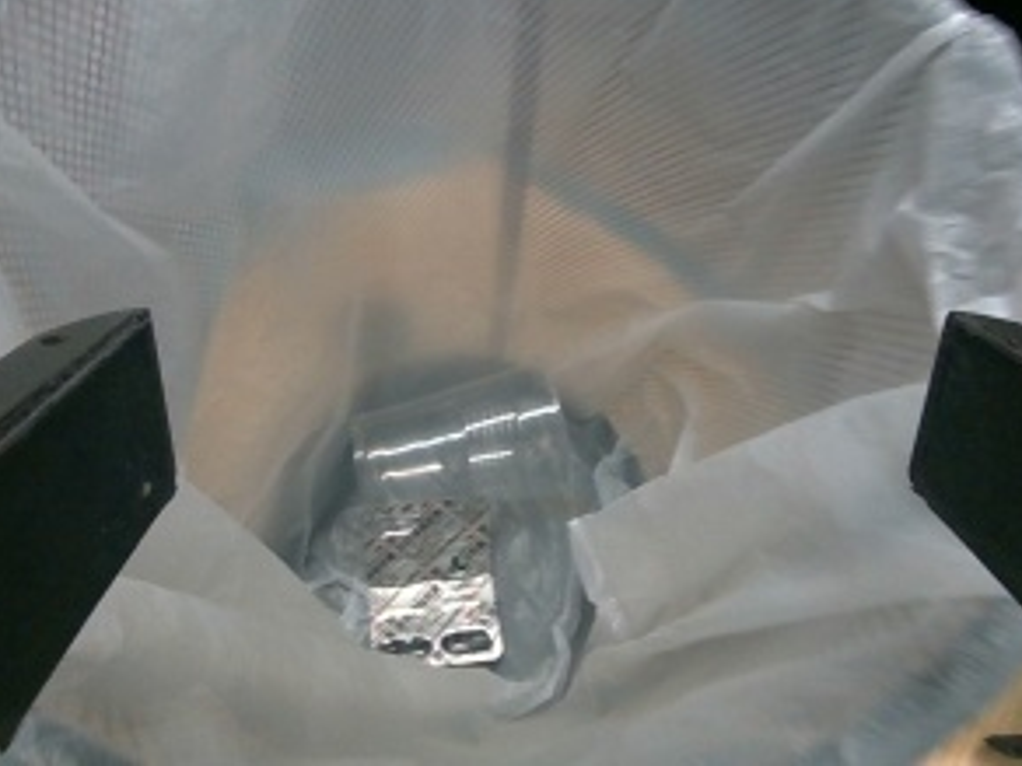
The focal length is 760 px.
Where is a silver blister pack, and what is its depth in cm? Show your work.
Location: (425, 543)
Edge pixels: (367, 590), (492, 577)
Apparent size = √((492 − 367)² + (590 − 577)²) = 126 px
Physical size ≈ 5.7 cm
Depth = focal length × physical size ÷ apparent size = 760 × 5.7 ÷ 126 = 34.4 cm
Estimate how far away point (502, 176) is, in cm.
29.0
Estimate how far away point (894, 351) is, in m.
0.180
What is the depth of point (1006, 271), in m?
0.139
